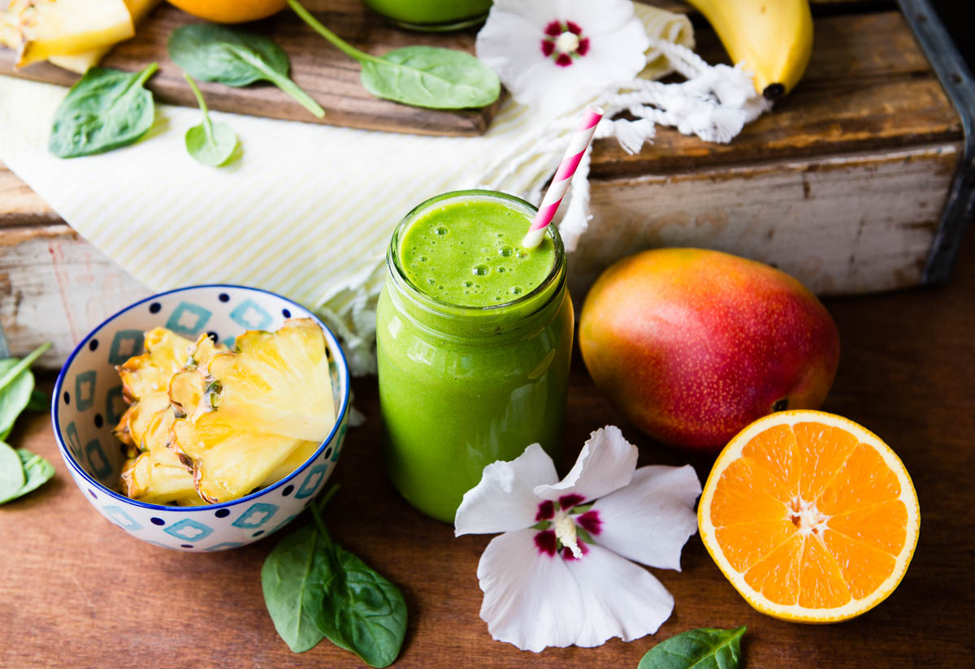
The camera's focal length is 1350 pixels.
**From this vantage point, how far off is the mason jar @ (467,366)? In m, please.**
Approximately 0.522m

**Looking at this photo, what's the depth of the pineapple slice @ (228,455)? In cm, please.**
Approximately 53.0cm

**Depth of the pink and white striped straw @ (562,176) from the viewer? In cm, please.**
Approximately 51.3cm

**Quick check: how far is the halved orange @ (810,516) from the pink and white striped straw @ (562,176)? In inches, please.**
Approximately 6.7in

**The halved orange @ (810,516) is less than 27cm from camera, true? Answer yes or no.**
No

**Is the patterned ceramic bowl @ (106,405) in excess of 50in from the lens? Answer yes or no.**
No

